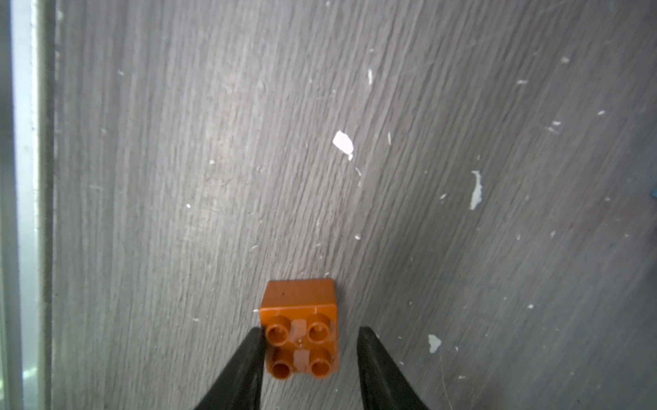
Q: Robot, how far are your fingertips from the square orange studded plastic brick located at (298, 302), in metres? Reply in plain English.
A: The square orange studded plastic brick located at (298, 302) lies roughly 0.018 metres from the fingertips.
